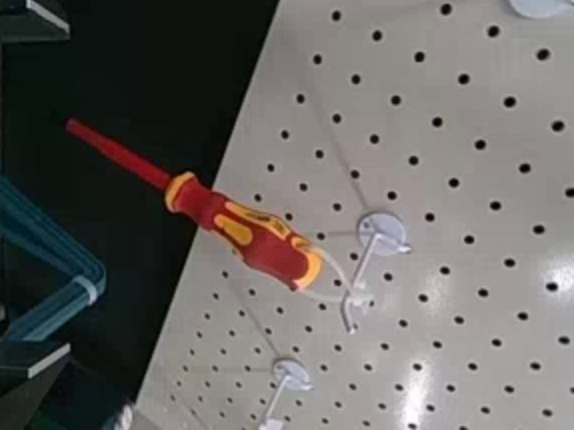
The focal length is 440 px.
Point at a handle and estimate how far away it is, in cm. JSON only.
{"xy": [273, 249], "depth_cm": 24.0}
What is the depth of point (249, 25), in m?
0.313
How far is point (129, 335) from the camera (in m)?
0.511
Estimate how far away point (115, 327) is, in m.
0.518
